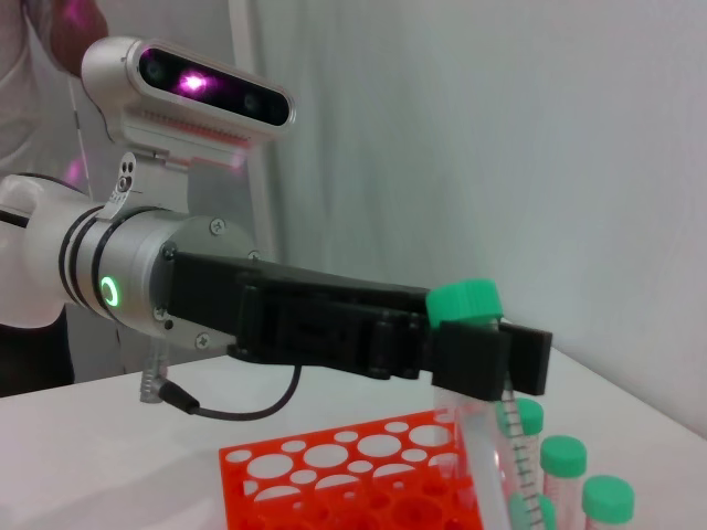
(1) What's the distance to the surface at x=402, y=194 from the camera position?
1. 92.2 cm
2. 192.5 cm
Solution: 1.
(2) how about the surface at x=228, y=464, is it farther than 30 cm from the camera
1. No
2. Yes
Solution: 2.
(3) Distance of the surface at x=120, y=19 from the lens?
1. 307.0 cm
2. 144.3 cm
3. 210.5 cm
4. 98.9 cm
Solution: 2.
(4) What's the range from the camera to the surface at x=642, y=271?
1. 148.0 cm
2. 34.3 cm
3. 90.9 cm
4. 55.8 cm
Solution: 4.
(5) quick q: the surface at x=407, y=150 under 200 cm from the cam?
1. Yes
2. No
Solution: 1.
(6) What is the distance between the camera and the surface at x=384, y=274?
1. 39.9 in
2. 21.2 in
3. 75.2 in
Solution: 1.
